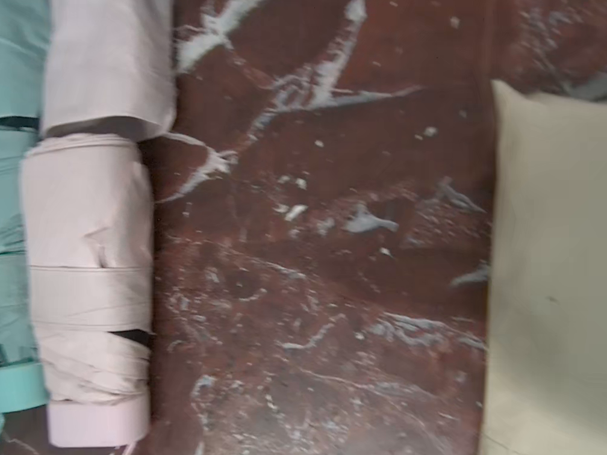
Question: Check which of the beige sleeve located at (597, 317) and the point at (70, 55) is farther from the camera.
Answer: The point at (70, 55).

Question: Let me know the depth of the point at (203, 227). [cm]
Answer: 23.5 cm.

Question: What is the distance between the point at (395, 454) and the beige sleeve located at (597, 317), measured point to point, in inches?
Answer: 4.3 in.

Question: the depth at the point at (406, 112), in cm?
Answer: 21.0 cm.

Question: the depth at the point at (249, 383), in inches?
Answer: 8.5 in.

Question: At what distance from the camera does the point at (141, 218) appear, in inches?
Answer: 8.8 in.

